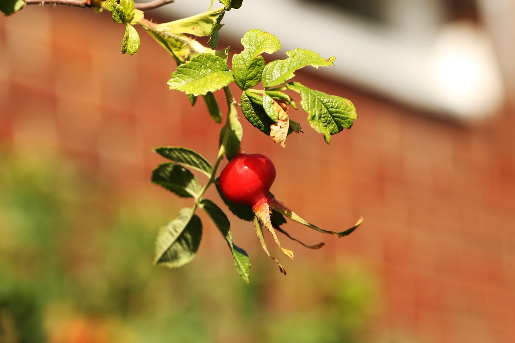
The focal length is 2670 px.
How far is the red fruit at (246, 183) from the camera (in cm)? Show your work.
Edge pixels: (218, 179), (275, 179)
Physical span ≈ 2.3 cm
Apparent span = 275 - 218 = 57 px
Distance from the camera = focal length · physical span / apparent span = 2670 · 2.3 / 57 = 107.7 cm
